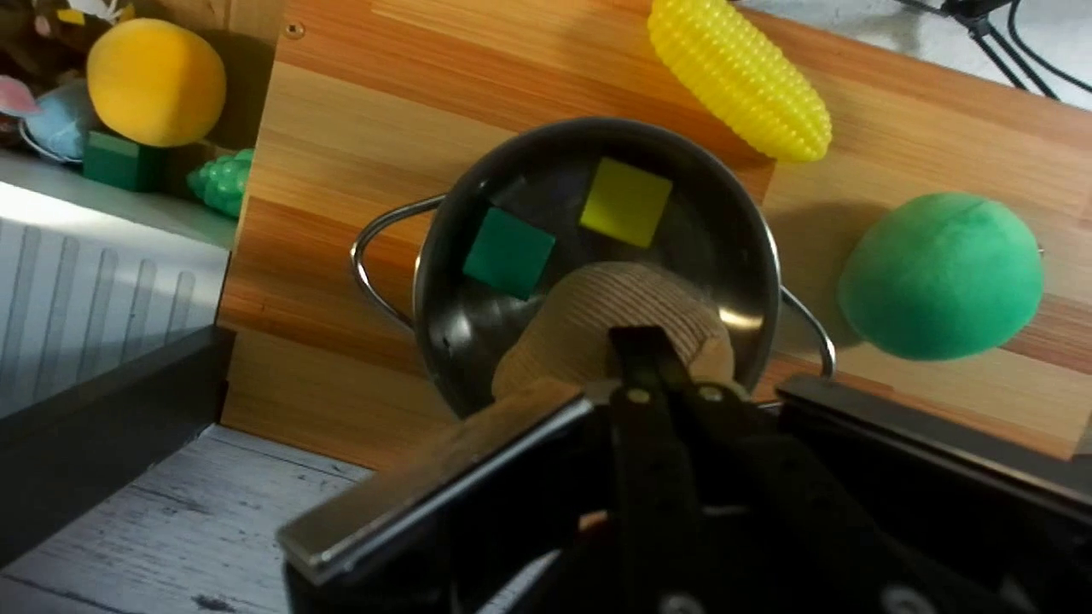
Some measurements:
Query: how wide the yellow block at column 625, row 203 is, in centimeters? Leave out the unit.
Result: 2.9
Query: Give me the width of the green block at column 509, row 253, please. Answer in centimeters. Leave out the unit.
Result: 2.7
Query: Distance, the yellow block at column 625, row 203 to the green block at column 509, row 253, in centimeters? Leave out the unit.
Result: 4.7
